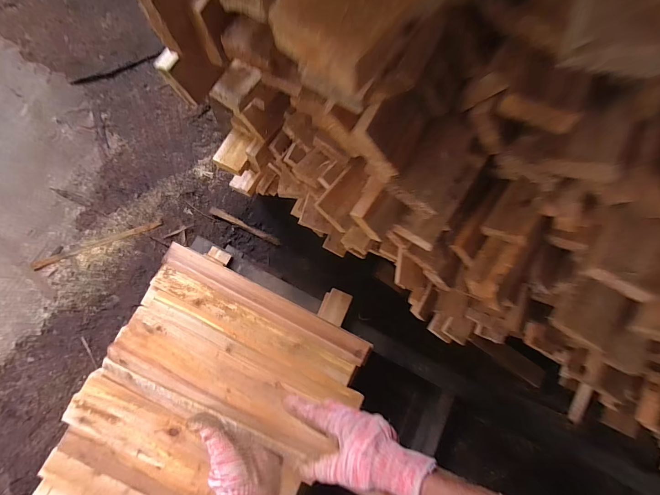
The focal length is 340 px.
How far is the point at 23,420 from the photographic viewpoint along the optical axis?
2.622ft

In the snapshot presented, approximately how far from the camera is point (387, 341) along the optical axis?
85.7 cm

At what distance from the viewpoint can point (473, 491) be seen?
13.28 inches

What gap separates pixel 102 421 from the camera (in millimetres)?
686

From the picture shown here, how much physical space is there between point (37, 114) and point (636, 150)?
1226 millimetres

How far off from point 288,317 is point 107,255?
1.723 ft

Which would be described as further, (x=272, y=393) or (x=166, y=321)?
(x=166, y=321)

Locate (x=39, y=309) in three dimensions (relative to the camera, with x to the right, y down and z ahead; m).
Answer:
(-0.723, 0.155, 0.836)

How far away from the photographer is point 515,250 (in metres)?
0.408

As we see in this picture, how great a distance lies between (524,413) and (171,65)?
116.7 cm

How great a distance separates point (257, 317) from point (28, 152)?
0.758 m

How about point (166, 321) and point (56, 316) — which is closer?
point (166, 321)

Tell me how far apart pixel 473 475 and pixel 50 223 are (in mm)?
1299

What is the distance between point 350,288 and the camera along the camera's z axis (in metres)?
0.963

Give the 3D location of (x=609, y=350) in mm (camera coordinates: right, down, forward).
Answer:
(310, 114, 373)

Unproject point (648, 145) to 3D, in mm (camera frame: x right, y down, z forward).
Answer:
(232, -74, 244)

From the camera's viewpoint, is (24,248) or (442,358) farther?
(442,358)

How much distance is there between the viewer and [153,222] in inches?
35.80

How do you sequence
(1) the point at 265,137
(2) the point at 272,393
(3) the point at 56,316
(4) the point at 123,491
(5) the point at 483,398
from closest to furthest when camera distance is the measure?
(2) the point at 272,393, (1) the point at 265,137, (4) the point at 123,491, (3) the point at 56,316, (5) the point at 483,398

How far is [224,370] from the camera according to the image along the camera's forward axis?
0.436 m

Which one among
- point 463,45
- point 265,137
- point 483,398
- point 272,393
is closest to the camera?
point 463,45

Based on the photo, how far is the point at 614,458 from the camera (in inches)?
35.89

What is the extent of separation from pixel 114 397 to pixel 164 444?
142mm
